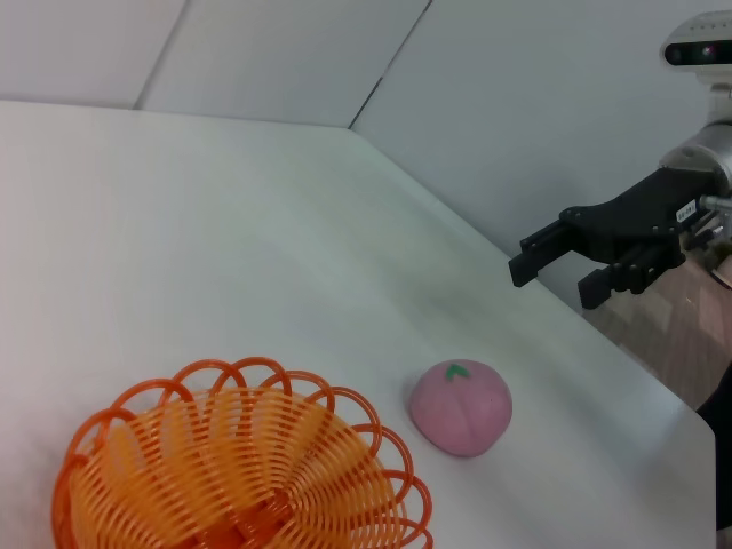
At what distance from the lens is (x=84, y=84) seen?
0.511m

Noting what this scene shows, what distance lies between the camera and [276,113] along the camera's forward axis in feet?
2.412

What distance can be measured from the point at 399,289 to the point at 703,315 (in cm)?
382.7

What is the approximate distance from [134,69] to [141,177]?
106 millimetres

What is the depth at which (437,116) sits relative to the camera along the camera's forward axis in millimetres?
857

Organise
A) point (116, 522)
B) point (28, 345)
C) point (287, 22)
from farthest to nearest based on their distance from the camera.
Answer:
point (287, 22), point (28, 345), point (116, 522)

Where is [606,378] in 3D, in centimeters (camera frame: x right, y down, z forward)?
(25.1, 10.2, 70.9)

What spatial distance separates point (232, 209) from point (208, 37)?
0.158 meters

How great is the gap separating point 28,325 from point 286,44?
1.413 ft

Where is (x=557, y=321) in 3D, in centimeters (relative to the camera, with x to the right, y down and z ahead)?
(21.6, 4.8, 75.9)

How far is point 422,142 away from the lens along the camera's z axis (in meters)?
0.872

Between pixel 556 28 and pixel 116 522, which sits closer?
pixel 116 522

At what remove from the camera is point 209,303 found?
41.5 cm

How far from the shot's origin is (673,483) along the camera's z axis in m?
0.595

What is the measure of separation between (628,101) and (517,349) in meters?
0.325

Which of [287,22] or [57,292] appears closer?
[57,292]

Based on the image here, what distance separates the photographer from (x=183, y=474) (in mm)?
283

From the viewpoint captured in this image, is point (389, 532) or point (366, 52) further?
point (366, 52)

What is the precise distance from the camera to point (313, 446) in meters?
0.332

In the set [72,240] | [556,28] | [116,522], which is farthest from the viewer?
[556,28]

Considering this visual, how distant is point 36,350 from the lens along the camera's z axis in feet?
1.024

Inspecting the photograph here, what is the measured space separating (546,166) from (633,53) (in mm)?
148

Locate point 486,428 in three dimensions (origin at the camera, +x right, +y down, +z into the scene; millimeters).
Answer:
(77, 90, 418)
